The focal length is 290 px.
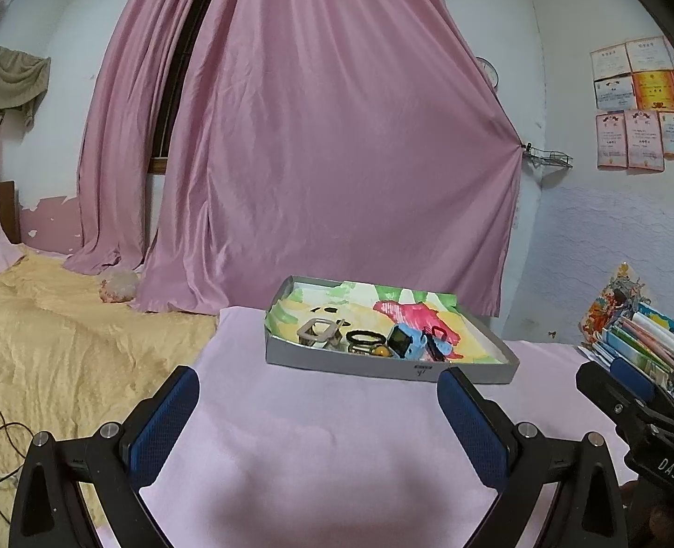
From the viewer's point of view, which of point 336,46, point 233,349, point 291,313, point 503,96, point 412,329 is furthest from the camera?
point 503,96

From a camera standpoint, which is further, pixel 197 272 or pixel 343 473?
pixel 197 272

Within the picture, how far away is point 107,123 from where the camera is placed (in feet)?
3.266

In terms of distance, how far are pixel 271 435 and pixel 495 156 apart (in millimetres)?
1379

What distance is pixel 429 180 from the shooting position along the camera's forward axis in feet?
3.673

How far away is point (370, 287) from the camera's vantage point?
0.538m

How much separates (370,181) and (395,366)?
0.926 meters

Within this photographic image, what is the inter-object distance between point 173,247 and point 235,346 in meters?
0.848

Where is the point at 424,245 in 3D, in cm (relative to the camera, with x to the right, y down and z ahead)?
(37.3, -12.2, 117.6)

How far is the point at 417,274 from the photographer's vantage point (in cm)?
118.5

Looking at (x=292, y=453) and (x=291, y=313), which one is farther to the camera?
(x=291, y=313)

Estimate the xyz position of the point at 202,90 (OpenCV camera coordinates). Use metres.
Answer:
(-0.523, -0.749, 0.885)

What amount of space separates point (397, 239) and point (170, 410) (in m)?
1.144

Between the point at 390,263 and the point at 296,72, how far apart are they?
0.893 meters

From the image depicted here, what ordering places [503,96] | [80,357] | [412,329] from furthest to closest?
1. [503,96]
2. [80,357]
3. [412,329]

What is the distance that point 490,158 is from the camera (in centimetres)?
110.5

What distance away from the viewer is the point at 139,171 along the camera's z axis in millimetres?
1045

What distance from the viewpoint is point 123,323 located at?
2.469 feet

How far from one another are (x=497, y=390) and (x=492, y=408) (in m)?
0.313

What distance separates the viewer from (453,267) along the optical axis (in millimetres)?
1171

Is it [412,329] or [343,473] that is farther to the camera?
[412,329]

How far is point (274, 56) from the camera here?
0.903 m

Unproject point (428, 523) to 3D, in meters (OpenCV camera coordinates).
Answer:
(0.069, 0.175, 0.139)
